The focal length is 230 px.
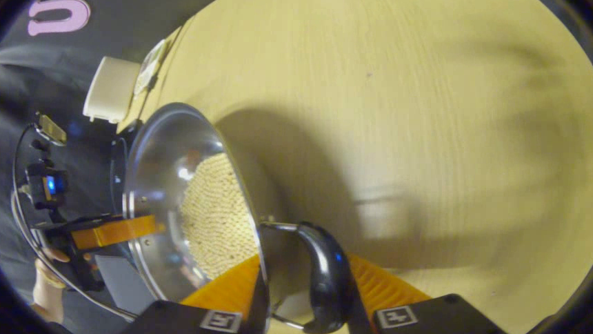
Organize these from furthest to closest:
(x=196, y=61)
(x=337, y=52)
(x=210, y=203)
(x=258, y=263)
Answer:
(x=196, y=61) > (x=210, y=203) > (x=337, y=52) > (x=258, y=263)

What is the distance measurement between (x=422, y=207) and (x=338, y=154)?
0.077 metres

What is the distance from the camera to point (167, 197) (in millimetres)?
272

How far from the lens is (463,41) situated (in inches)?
4.37

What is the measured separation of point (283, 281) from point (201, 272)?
0.181m

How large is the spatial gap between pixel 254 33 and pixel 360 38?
15.5 cm

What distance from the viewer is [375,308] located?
7.0 cm

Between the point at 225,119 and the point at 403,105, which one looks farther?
the point at 225,119

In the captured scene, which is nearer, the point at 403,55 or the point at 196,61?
the point at 403,55

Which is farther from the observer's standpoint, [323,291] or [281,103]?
[281,103]

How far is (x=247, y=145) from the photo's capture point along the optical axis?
0.727 feet

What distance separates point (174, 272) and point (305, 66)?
34.0cm

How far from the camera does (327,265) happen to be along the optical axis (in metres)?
0.101

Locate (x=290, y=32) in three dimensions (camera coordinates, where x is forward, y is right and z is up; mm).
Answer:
(207, -7, 173)

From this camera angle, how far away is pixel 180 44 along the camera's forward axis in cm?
38.6

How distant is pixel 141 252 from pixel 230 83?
298 mm

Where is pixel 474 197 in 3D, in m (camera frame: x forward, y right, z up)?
(0.111, 0.118, -0.024)

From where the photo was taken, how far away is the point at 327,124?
176mm

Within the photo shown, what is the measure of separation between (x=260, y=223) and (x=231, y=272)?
3.8cm

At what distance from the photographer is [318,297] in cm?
9.6

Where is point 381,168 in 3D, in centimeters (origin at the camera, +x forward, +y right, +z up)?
(15.0, 6.1, -0.2)

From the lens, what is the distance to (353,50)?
166 millimetres

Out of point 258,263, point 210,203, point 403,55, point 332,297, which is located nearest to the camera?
point 332,297
